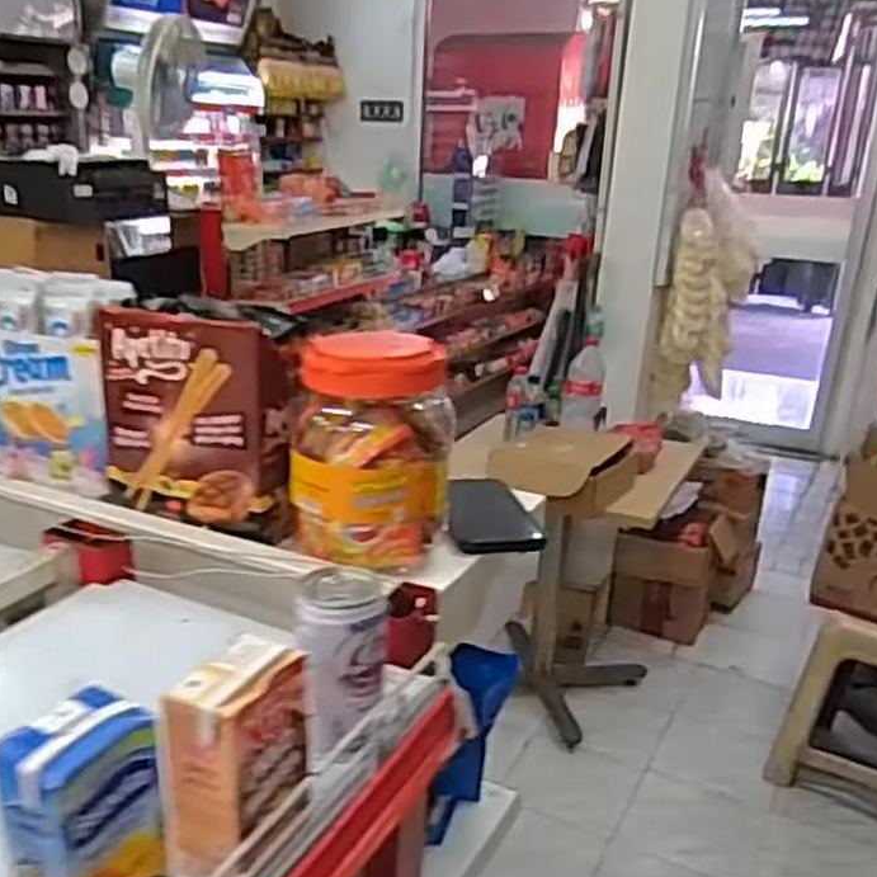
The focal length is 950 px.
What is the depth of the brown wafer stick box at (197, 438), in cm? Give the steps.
Opposite edges: (197, 313), (197, 525)
Physical span ≈ 18.2 cm
Span in pixels = 525 − 313 = 212 px
Depth = focal length × physical span ÷ span in pixels = 950 × 18.2 ÷ 212 = 81.6 cm
